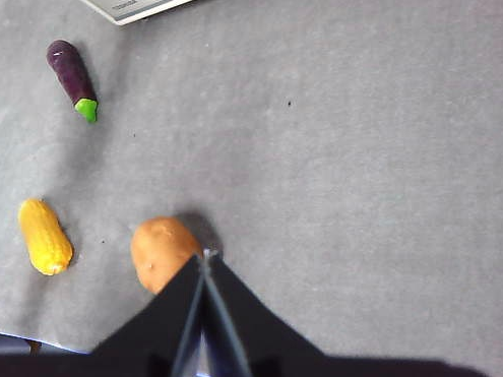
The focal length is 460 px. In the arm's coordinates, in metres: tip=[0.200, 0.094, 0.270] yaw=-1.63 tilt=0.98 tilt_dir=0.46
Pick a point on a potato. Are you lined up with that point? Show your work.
Potato: at (156, 251)
Going straight down, the gripper lands at: (432, 353)
Gap right in the image ≈ -0.209 m
Gap up in the image ≈ 0.091 m
Image right, in the arm's axes = (cos(yaw), sin(yaw)) = (cos(-1.63), sin(-1.63)) = (-0.059, -0.998)
Image up, in the arm's axes = (-sin(yaw), cos(yaw)) = (0.998, -0.059)
Move = gap right * image right + gap up * image up = -0.209 * (-0.059, -0.998) + 0.091 * (0.998, -0.059) = (0.103, 0.203) m
New position = tip + move = (0.200, 0.094) + (0.103, 0.203) = (0.303, 0.297) m
Distance to move = sqrt(0.103^2 + 0.203^2) = 0.228 m
Lined up (within 0.02 m)? 0.228 >= 0.02, so no
